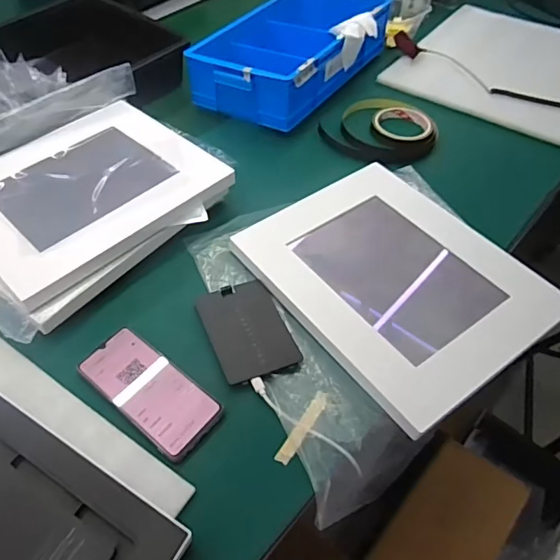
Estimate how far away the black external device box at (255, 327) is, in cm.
53.2
